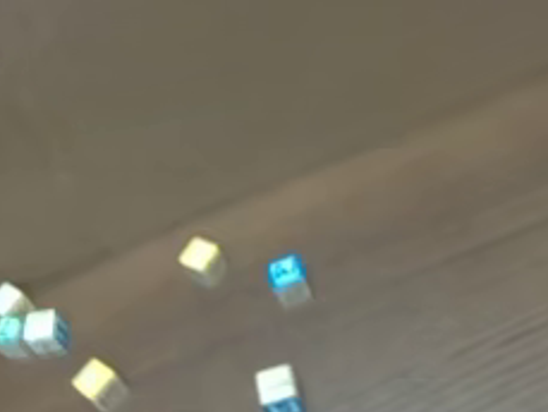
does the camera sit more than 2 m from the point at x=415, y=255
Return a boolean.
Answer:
False
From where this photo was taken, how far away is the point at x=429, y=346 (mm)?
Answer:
About 632 mm.
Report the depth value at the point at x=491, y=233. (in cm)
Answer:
Looks like 69 cm.
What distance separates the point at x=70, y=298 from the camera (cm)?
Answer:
Roughly 78 cm.
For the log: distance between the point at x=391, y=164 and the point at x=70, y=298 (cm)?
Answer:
I'd say 35 cm.
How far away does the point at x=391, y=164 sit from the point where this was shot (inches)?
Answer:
Roughly 31 in.
